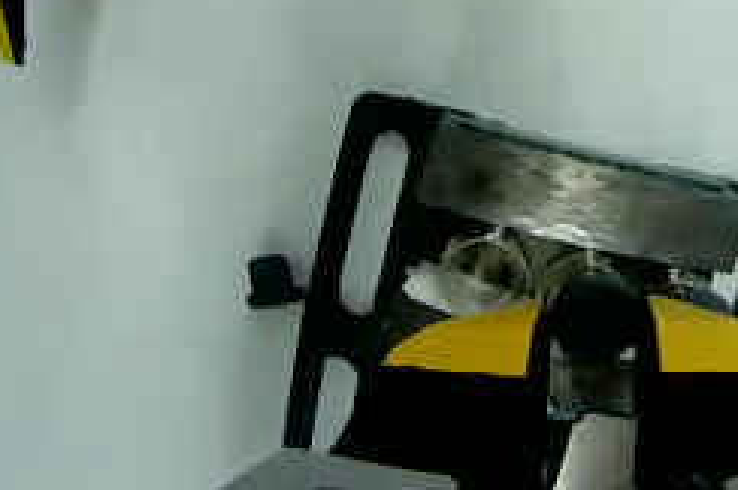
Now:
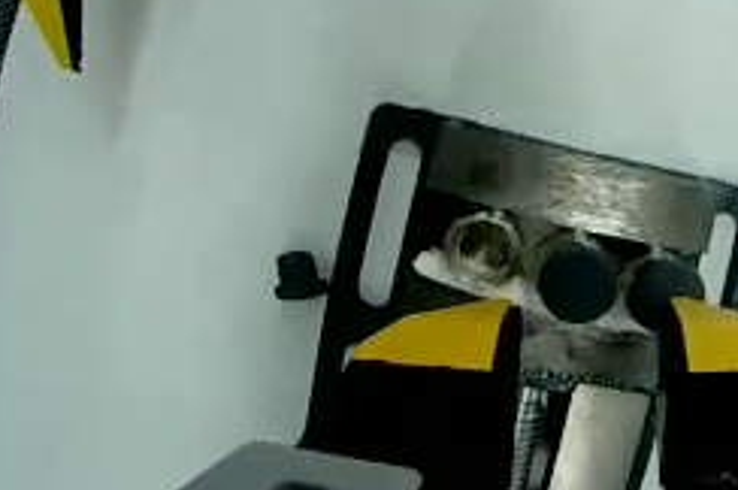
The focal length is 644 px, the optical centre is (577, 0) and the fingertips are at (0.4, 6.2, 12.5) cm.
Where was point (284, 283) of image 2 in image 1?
[257, 291]
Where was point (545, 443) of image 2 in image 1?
[549, 468]
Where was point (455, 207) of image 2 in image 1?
[450, 223]
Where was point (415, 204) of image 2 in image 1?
[402, 206]
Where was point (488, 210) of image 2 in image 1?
[488, 228]
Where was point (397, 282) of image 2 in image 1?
[382, 289]
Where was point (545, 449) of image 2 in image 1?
[549, 474]
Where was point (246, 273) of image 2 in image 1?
[216, 279]
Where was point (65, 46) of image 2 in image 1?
[5, 35]
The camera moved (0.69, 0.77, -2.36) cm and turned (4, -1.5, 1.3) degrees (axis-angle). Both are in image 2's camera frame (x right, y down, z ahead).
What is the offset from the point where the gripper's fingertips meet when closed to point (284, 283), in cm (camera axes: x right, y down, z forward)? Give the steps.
In image 1: (257, 291)
Lens distortion: too large to triangulate
Depth ≈ 17.8 cm
Right of the camera ≈ -9.5 cm
Down from the camera ≈ 9.2 cm
Offset = (right, down, depth) − fingertips = (-9.5, 9.2, 17.8) − (0.4, 6.2, 12.5) = (-9.9, 3.0, 5.3) cm
Is that point where the fingertips would close? no
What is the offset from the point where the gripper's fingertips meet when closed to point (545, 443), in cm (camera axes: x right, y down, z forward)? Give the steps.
In image 1: (549, 468)
Lens distortion: too large to triangulate
Depth ≈ 15.7 cm
Right of the camera ≈ -0.9 cm
Down from the camera ≈ 13.0 cm
Offset = (right, down, depth) − fingertips = (-0.9, 13.0, 15.7) − (0.4, 6.2, 12.5) = (-1.3, 6.8, 3.2) cm
Is that point where the fingertips would close? no
